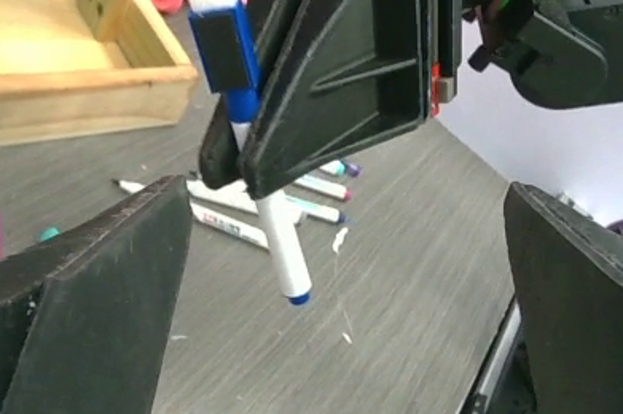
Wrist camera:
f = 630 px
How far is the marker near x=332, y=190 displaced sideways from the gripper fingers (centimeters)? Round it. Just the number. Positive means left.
2

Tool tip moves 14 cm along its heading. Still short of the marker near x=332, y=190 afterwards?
Yes.

